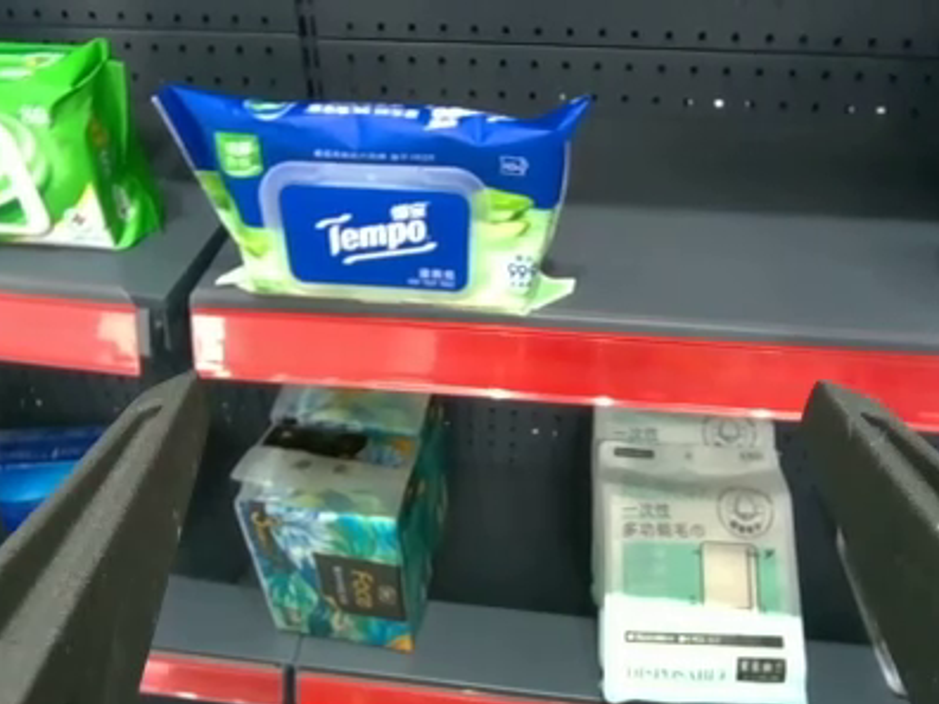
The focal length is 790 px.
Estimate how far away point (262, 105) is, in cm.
37.0
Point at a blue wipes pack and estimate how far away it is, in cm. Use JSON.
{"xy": [387, 202], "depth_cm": 37.9}
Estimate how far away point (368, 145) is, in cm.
36.6
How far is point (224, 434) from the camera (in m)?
0.830
